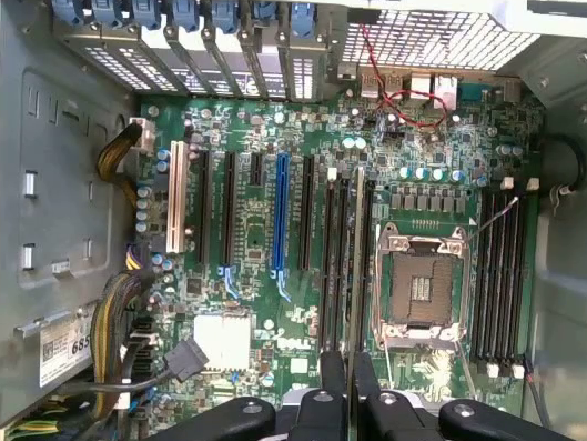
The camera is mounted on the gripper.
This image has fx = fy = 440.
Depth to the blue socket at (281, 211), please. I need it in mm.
About 340 millimetres.

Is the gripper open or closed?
Closed, or nearly closed.

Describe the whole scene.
The view looks into an open metal computer case with a green motherboard inside. The board has a row of expansion slots, including a blue one and a cream one, a square CPU socket, and long dark slots on both sides of that socket. Bundled cables run along the left side, a red wire loops near the top, and black gripper fingers reach in from the bottom.

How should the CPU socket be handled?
Avoid touching the contacts in its center, since they are delicate and easily damaged.

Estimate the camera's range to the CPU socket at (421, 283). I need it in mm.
Close to 344 millimetres.

